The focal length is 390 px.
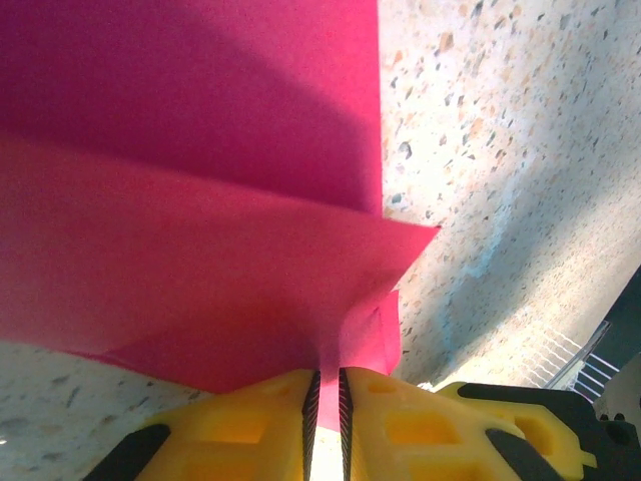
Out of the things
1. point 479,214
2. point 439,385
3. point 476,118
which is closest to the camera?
point 476,118

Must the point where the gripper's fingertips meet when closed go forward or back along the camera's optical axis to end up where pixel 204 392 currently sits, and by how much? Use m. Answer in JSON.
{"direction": "back", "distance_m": 0.021}

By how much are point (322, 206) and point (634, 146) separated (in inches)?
7.53

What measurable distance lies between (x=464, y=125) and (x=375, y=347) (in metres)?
0.058

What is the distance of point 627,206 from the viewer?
0.791 feet

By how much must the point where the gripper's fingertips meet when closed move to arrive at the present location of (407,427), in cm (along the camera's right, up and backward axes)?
(1.4, 0.1, 2.4)

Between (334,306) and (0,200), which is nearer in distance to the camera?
(0,200)

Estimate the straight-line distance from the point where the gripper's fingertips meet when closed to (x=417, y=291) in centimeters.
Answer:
3.6

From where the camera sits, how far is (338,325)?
8.5 cm

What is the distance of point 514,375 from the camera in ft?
0.904

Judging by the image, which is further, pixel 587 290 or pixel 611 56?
pixel 587 290

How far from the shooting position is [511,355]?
235mm

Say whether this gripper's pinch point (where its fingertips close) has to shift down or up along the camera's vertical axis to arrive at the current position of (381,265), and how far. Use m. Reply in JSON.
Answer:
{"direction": "up", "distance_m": 0.029}

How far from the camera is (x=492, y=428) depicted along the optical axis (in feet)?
0.204

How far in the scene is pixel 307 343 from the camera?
8.2cm

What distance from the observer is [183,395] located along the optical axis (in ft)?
0.227

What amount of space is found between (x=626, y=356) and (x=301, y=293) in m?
0.614

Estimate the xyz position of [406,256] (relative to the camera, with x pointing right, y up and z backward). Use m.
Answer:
(0.020, -0.004, -0.090)

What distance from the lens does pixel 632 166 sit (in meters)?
0.198

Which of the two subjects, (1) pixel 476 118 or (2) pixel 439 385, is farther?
(2) pixel 439 385

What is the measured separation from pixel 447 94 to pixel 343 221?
0.032 meters

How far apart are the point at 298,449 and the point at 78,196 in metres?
0.052

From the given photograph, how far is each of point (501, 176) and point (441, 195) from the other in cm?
2.8

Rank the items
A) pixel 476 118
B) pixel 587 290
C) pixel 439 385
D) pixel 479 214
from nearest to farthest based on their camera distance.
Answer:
pixel 476 118
pixel 479 214
pixel 439 385
pixel 587 290

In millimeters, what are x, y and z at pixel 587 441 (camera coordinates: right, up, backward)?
(77, -58, -111)

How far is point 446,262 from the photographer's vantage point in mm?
111

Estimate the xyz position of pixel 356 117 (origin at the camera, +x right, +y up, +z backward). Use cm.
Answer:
(0.6, 1.9, -6.1)
